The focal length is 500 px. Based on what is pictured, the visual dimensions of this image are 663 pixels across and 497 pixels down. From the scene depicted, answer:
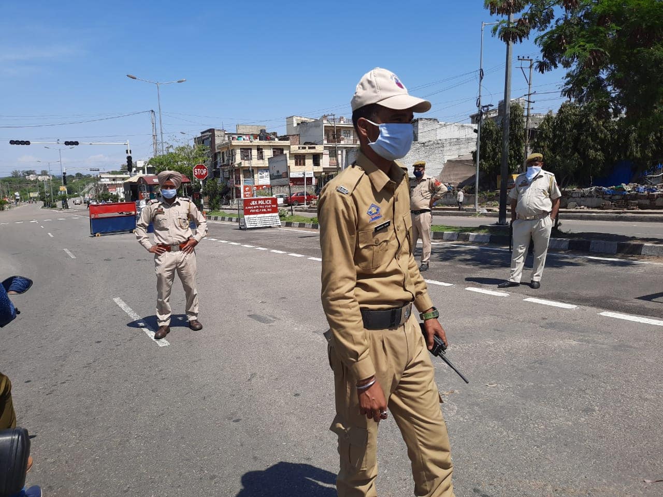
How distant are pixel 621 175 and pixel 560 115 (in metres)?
5.58

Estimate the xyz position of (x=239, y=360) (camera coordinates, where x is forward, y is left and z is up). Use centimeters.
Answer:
(499, 91, -111)

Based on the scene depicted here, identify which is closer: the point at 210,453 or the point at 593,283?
the point at 210,453

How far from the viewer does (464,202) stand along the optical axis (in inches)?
1414

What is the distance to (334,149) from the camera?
222 feet

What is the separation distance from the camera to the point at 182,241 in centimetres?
592

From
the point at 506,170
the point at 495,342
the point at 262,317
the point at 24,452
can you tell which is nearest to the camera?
the point at 24,452

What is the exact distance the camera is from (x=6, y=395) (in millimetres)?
2342

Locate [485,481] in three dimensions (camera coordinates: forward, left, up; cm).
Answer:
(279, -85, -129)

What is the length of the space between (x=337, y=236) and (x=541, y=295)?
5.82 m

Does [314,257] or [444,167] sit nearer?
[314,257]

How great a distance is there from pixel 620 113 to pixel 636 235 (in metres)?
5.04

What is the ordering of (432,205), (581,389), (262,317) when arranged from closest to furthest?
(581,389) → (262,317) → (432,205)

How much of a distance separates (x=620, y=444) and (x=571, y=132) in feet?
110

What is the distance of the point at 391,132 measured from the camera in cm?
211

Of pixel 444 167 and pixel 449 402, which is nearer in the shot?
pixel 449 402

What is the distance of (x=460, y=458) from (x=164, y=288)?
3963 mm

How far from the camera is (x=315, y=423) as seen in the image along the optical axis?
357 cm

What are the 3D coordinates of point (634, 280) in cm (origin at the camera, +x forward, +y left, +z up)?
(774, -465, -49)

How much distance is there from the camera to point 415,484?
2184mm

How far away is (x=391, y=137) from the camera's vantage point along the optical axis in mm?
2113

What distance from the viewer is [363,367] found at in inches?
76.5

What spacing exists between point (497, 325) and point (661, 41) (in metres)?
6.55
